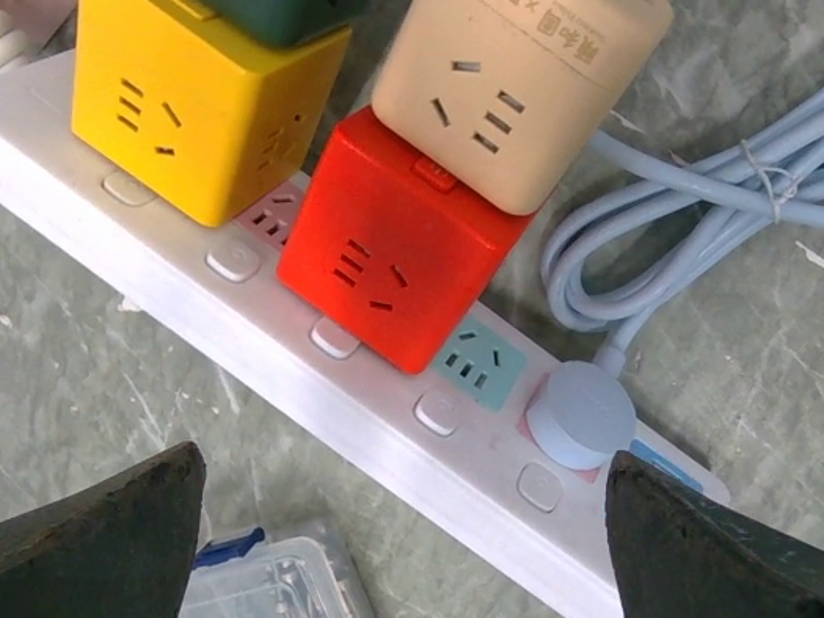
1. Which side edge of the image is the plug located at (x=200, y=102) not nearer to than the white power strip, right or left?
Right
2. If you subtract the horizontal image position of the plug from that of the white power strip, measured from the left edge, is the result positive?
Yes
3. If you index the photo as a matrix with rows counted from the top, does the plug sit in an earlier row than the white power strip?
Yes
